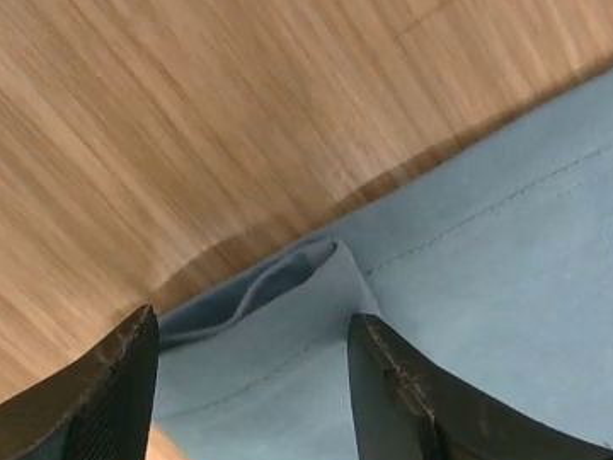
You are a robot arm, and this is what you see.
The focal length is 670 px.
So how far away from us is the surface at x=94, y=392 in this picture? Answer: ~3.7 inches
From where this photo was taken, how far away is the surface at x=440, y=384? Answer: ~3.9 inches
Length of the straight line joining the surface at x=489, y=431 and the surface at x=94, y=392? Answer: ~2.1 inches
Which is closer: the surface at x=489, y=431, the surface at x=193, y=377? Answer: the surface at x=489, y=431
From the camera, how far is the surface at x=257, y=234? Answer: ~6.0 inches
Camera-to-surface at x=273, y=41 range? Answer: ~5.3 inches
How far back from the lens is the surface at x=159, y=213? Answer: ~5.8 inches
